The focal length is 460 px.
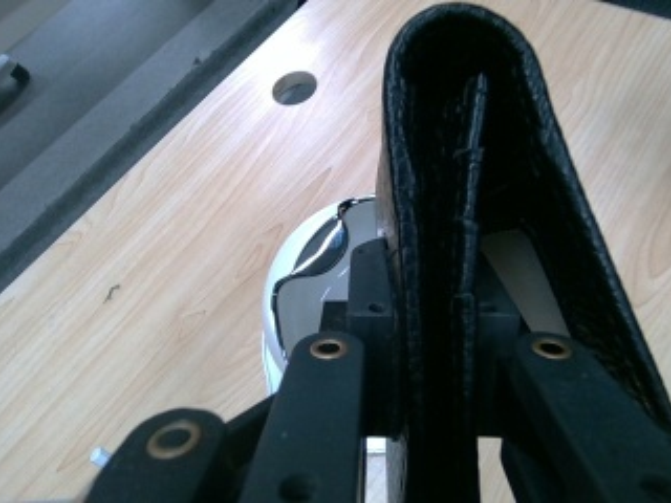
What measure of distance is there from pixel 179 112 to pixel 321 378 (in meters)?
1.529

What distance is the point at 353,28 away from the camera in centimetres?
51.0

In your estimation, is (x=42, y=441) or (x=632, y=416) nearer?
(x=632, y=416)

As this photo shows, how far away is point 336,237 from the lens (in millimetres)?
260

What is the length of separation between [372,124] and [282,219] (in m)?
0.128

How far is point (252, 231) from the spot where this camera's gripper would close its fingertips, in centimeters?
31.7

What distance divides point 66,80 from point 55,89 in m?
0.043

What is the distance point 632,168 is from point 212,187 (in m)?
0.374

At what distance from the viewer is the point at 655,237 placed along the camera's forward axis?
0.328 m

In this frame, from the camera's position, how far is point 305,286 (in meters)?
0.254

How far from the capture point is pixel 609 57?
41.4 centimetres

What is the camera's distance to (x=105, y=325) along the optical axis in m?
0.406

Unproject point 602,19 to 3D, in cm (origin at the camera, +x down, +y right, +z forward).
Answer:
(-23.3, 26.9, 43.6)

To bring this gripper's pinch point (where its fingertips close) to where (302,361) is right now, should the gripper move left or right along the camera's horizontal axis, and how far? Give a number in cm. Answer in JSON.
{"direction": "left", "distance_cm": 2.3}

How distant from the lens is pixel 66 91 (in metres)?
1.537

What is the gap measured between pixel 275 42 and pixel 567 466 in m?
0.553

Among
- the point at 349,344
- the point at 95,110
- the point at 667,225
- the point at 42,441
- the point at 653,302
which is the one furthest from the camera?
the point at 95,110

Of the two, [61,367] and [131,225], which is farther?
[131,225]

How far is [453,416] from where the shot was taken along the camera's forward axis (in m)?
0.076

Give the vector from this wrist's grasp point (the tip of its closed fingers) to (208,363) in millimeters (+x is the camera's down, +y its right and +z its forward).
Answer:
(81, -117, 255)

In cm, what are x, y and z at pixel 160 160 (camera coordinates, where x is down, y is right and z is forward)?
(-9.4, -18.0, 48.2)

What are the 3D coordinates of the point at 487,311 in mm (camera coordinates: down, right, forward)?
(11, 28, 81)

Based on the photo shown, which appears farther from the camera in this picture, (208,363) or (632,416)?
(208,363)

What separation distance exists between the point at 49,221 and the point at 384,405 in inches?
58.99

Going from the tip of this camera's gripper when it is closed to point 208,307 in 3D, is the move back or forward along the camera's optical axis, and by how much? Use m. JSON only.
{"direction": "forward", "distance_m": 0.278}

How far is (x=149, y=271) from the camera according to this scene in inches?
16.58

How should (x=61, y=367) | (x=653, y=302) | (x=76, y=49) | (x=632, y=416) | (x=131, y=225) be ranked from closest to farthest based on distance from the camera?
(x=632, y=416) < (x=653, y=302) < (x=61, y=367) < (x=131, y=225) < (x=76, y=49)
